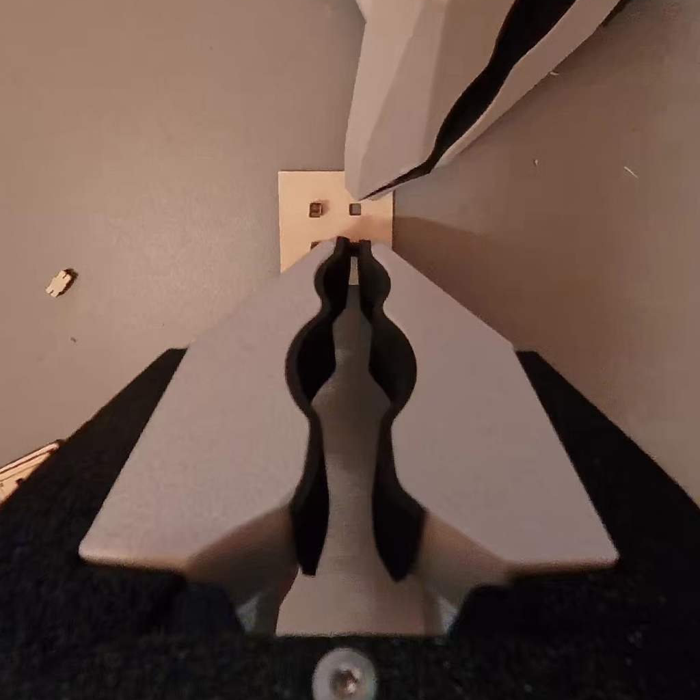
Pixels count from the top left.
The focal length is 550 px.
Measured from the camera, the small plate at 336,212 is 15.2 cm away.
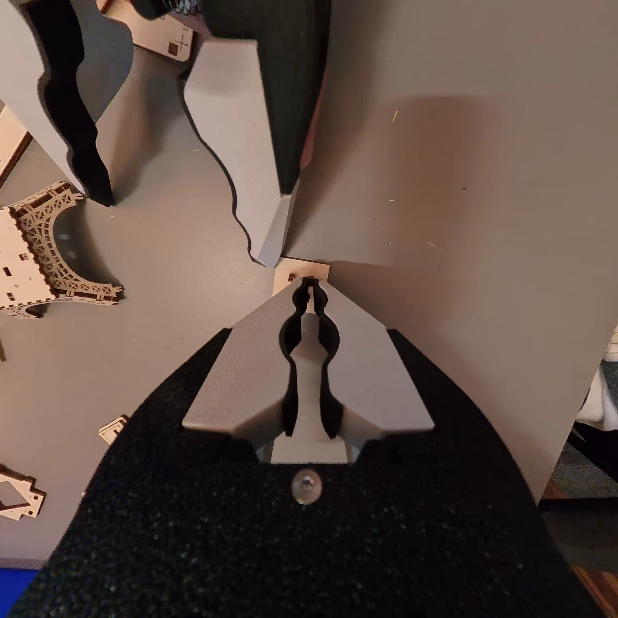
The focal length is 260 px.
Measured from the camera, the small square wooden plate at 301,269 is 15.5 cm away.
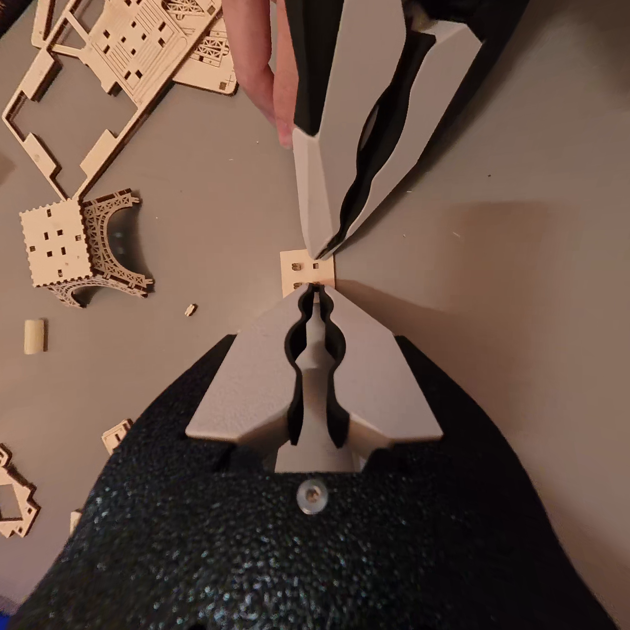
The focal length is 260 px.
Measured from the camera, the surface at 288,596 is 3.9 cm away.
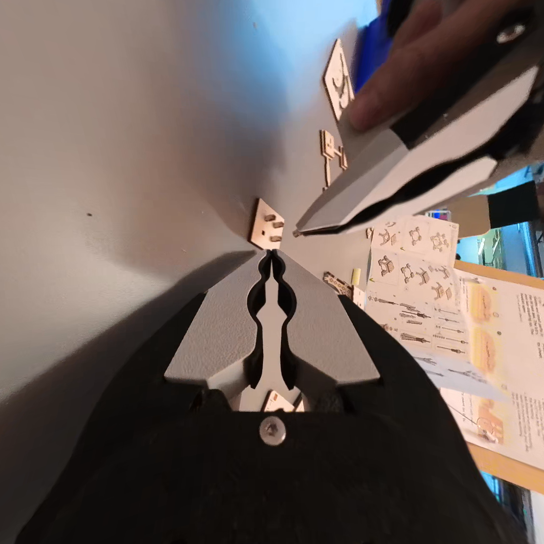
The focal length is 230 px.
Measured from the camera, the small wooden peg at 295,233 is 14.0 cm away.
